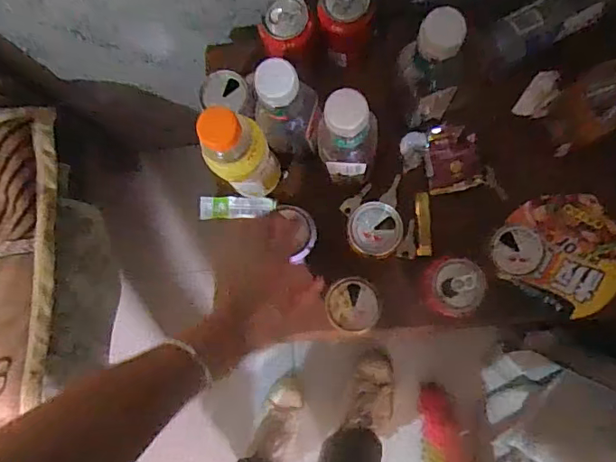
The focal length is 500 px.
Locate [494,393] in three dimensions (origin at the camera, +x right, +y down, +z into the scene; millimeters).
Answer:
(397, 347, 1075)

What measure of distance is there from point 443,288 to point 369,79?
0.301 m

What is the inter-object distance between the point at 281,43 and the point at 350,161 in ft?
0.531

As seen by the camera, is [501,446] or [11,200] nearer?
[11,200]

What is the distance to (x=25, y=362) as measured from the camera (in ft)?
2.312

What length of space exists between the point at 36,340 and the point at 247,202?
0.367 m

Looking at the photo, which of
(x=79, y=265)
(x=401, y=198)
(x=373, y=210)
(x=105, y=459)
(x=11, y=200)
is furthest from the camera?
(x=79, y=265)

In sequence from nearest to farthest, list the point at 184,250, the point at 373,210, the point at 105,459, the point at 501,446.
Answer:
the point at 105,459
the point at 373,210
the point at 501,446
the point at 184,250

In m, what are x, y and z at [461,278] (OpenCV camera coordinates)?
(0.158, 0.049, 0.520)

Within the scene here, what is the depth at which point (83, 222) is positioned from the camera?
0.817 meters

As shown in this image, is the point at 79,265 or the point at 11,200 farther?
the point at 79,265

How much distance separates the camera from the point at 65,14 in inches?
26.84

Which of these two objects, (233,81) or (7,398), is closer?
(233,81)

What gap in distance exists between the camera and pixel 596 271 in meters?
0.610

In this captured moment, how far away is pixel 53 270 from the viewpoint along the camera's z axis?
727 millimetres

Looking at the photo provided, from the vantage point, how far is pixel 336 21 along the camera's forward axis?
570 millimetres

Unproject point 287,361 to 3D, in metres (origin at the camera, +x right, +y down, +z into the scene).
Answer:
(-0.046, 0.296, 1.144)

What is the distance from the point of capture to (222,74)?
0.594 m

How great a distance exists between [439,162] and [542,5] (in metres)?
0.217

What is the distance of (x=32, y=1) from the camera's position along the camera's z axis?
0.646m

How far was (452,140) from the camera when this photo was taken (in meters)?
0.631

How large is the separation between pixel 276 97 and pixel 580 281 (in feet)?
1.405

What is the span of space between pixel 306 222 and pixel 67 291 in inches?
16.75
